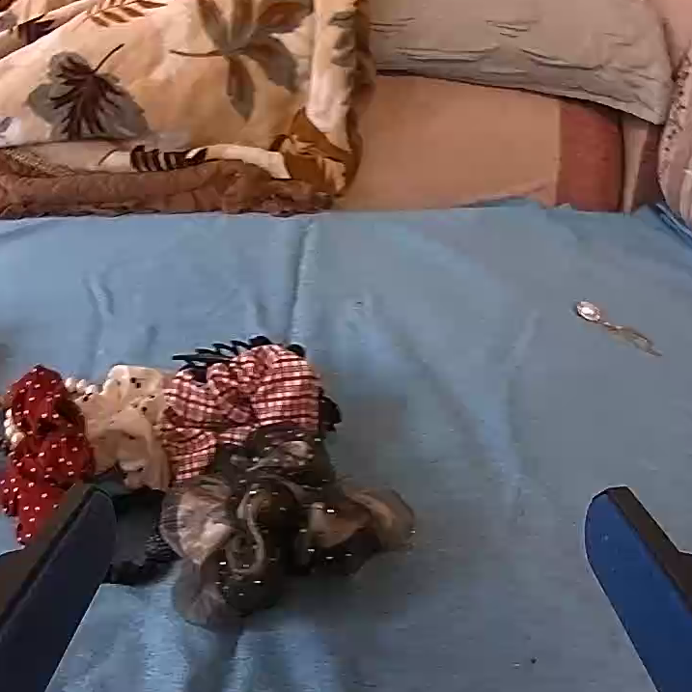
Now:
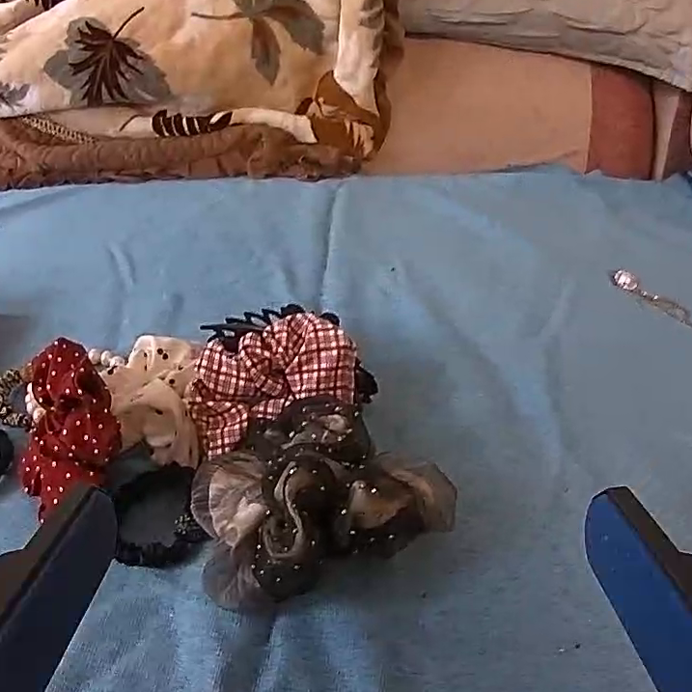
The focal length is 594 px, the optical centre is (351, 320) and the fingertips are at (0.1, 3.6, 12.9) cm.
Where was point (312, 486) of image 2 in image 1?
[273, 507]
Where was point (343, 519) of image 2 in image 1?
[302, 538]
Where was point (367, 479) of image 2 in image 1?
[326, 500]
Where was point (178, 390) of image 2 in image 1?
[149, 417]
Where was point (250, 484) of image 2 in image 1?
[216, 506]
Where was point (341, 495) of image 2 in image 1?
[301, 515]
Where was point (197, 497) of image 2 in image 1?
[166, 518]
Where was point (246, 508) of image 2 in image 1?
[212, 527]
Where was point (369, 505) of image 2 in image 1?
[327, 525]
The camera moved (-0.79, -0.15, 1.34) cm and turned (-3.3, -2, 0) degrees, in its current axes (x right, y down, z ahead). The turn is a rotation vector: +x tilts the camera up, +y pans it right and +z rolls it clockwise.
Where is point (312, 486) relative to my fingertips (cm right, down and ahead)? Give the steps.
In image 1: (273, 507)
Lens distortion: too large to triangulate
Depth ~ 21.2 cm
Right of the camera ~ -1.5 cm
Down from the camera ~ 6.1 cm
Offset = (right, down, depth) - fingertips = (-1.5, 6.1, 21.2) - (0.1, 3.6, 12.9) = (-1.6, 2.5, 8.3) cm
Between the fingers? no
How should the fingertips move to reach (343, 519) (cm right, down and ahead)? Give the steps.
In image 1: (302, 538)
Lens distortion: too large to triangulate
Depth ~ 21.0 cm
Right of the camera ~ -0.3 cm
Down from the camera ~ 7.4 cm
Offset = (right, down, depth) - fingertips = (-0.3, 7.4, 21.0) - (0.1, 3.6, 12.9) = (-0.4, 3.8, 8.1) cm
Between the fingers? no
